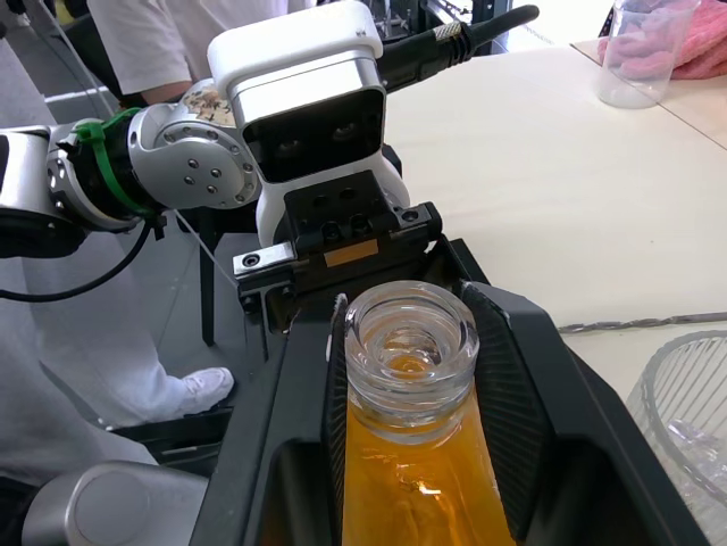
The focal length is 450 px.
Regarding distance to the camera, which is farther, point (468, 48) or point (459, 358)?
point (468, 48)

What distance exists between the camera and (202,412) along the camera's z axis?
109.7 centimetres

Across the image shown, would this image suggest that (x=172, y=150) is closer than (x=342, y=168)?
No

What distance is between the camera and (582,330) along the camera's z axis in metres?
0.27

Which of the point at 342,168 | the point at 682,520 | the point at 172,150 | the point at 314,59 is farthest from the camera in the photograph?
the point at 172,150

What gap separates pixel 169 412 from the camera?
103.6 cm

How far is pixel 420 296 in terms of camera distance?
0.10m

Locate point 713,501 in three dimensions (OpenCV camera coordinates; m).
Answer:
(0.087, 0.057, 0.109)

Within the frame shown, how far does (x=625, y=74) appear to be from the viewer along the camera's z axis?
1.465 feet

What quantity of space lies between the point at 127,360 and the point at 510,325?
96.6 cm

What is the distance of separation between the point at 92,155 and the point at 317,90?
0.18m

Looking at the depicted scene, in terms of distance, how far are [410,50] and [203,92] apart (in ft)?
0.39

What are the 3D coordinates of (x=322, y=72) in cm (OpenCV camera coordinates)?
(-1.0, -4.8, 10.8)

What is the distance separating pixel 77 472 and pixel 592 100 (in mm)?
612

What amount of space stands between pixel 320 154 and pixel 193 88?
0.13m

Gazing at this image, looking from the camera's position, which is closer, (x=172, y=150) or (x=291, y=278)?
(x=291, y=278)

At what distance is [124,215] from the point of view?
0.26m

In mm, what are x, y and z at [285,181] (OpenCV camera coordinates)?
(-24, -27, 139)

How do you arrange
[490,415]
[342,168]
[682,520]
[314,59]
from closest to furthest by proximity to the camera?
1. [682,520]
2. [490,415]
3. [314,59]
4. [342,168]

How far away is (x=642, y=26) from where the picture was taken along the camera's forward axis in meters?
0.42

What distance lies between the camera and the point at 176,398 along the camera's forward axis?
1.05 metres

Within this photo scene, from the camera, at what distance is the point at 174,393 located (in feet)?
3.44

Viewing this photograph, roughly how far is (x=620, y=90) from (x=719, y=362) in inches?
15.91
